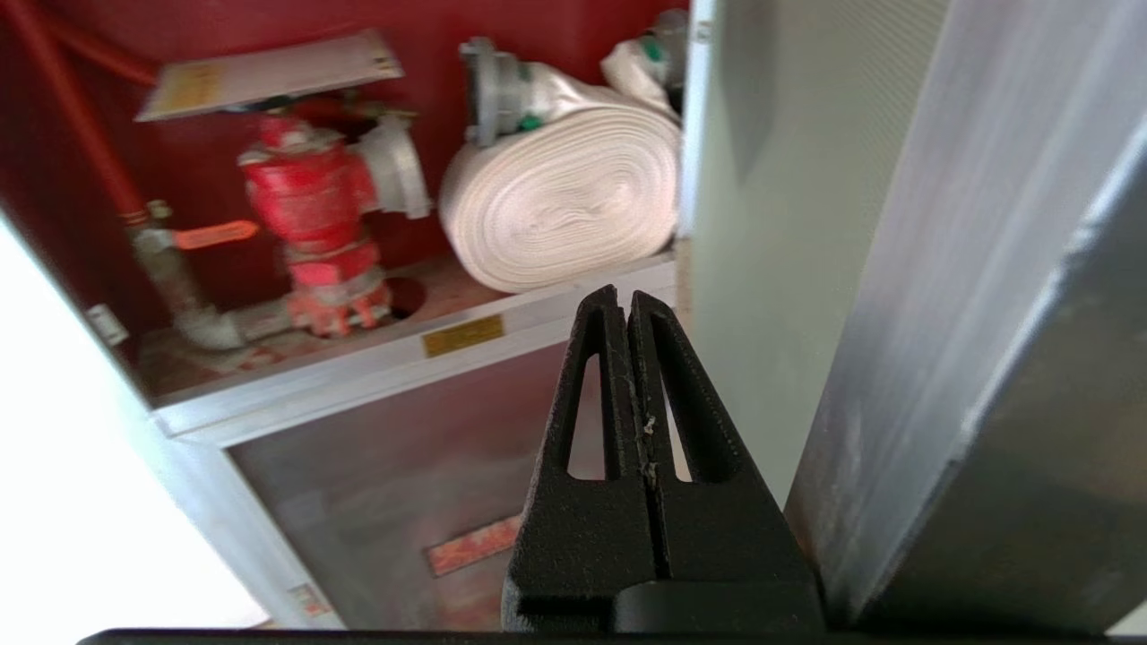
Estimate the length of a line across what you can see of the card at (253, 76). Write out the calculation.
True span: about 19.4 cm
Edge pixels: (150, 94), (391, 53)
Apparent span = sqrt((391 - 150)^2 + (94 - 53)^2) = 244 px
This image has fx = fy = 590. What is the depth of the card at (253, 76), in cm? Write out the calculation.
Depth = focal length * true span / apparent span = 590 * 19.4 / 244 = 46.9 cm
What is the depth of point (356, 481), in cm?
73.1
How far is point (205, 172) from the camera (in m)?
0.607
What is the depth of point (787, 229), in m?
0.488
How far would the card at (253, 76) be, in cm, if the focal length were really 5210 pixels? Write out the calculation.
Depth = focal length * true span / apparent span = 5210 * 19.4 / 244 = 414.2 cm
